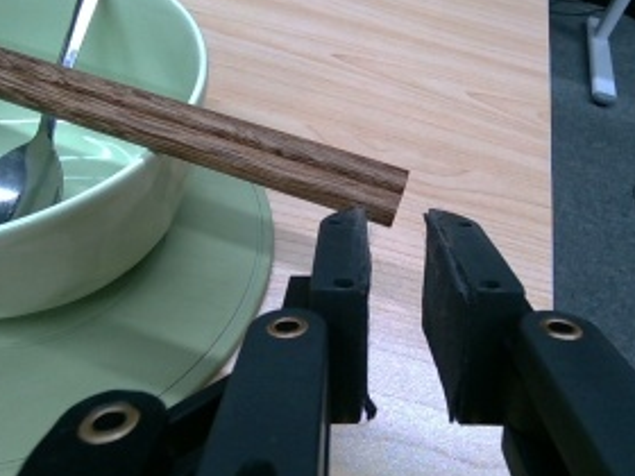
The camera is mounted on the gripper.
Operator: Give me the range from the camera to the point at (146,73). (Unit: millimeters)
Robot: I'd say 178 mm.
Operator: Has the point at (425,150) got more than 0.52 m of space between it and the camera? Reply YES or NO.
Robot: NO
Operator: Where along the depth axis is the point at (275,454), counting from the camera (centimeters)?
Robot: It's roughly 4.9 cm from the lens.
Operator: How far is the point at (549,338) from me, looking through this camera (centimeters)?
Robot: I'd estimate 6.6 cm.
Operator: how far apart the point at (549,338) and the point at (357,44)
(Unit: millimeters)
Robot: I'd say 246 mm.
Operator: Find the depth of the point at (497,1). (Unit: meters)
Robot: I'd say 0.327 m.
